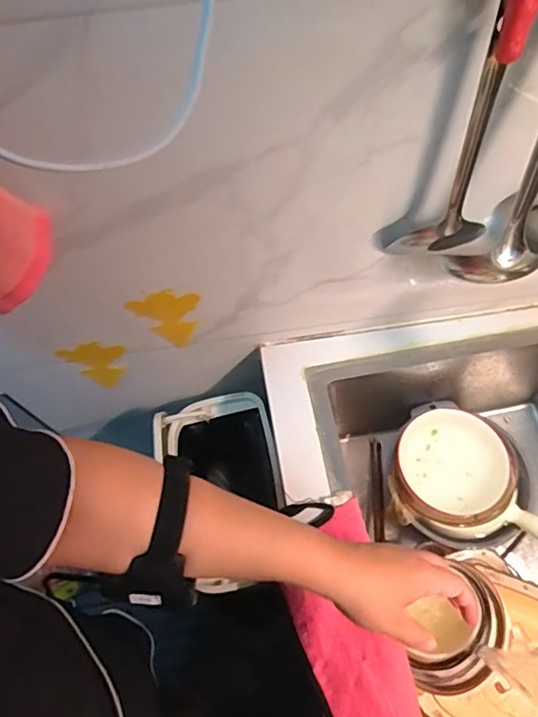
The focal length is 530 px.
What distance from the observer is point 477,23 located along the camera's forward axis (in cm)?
34.2

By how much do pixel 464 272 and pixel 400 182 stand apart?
11.5cm

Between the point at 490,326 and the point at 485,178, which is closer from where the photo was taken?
the point at 485,178

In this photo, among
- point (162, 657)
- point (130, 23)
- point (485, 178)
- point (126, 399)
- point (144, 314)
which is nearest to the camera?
point (130, 23)

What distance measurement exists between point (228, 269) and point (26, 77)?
242 mm

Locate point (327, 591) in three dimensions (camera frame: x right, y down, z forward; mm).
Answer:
(43, 169, 384)

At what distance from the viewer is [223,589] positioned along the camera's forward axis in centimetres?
65.6

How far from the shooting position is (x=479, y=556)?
71.6 centimetres

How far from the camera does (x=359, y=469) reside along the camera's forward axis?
83.2cm

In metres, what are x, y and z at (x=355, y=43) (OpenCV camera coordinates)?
(0.058, -0.208, 0.344)

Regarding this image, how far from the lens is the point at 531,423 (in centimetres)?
84.4

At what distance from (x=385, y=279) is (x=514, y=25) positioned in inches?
12.29

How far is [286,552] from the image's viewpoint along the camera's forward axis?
0.385 metres

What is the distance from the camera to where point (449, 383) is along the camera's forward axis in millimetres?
761

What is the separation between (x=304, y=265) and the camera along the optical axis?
0.551 metres

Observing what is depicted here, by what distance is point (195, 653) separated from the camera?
3.832 feet

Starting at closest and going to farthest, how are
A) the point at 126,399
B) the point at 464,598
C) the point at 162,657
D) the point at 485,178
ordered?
the point at 464,598
the point at 485,178
the point at 126,399
the point at 162,657

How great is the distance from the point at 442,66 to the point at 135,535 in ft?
1.277

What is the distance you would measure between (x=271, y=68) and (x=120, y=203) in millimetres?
169

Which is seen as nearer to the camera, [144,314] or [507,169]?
[507,169]

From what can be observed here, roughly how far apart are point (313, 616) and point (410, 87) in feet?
1.628

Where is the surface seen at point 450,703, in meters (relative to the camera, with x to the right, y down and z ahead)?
(0.221, 0.418, 0.634)

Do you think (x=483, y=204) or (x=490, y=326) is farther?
(x=490, y=326)
